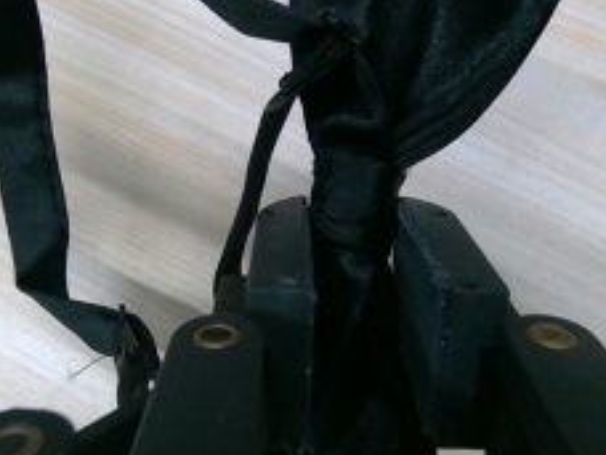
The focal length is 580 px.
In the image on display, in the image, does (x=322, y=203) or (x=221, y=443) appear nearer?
(x=221, y=443)

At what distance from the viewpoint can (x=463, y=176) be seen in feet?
0.564

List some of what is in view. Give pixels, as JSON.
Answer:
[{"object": "black bow tie", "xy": [413, 51]}]

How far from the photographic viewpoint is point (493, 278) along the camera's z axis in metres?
0.077

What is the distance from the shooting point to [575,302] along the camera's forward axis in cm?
16.4

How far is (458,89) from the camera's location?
90 millimetres

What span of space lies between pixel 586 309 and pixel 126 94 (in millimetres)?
153

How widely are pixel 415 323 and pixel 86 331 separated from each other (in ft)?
0.372

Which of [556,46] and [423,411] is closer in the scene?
[423,411]

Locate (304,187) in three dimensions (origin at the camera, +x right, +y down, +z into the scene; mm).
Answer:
(0, -12, 176)

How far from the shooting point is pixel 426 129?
0.302 ft

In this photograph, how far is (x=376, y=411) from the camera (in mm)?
93

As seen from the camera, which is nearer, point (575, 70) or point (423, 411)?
point (423, 411)

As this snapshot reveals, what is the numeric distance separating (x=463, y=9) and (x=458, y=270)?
41mm

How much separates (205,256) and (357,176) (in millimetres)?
90

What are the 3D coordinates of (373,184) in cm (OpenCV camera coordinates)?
(1.1, -0.7, 9.4)

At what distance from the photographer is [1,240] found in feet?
0.585

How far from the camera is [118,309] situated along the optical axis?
16.9 centimetres
